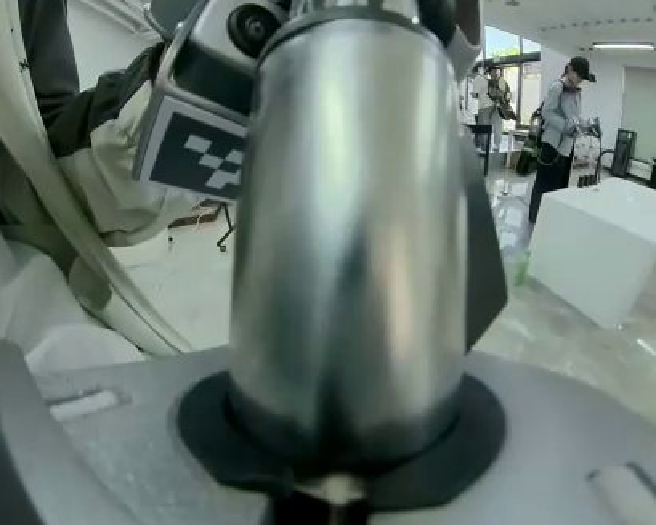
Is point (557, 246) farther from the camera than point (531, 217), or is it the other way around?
point (531, 217)
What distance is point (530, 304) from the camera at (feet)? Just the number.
3.7
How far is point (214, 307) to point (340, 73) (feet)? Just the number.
5.2
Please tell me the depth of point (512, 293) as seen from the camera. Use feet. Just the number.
4.1
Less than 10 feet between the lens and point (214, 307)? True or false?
true
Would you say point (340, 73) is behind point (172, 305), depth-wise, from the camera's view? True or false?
false
